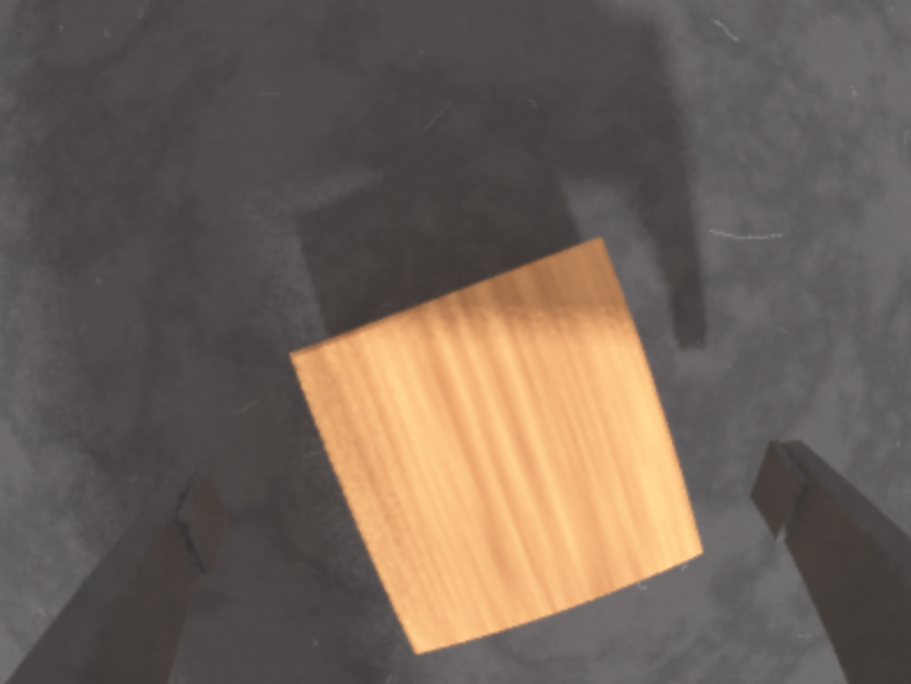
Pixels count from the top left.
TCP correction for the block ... 0.1 centimetres right / 0.7 centimetres up.
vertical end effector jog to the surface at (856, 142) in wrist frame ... 6.2 centimetres up.
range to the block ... 10.4 centimetres.
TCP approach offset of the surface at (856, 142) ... 6.0 centimetres.
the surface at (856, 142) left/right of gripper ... Right.
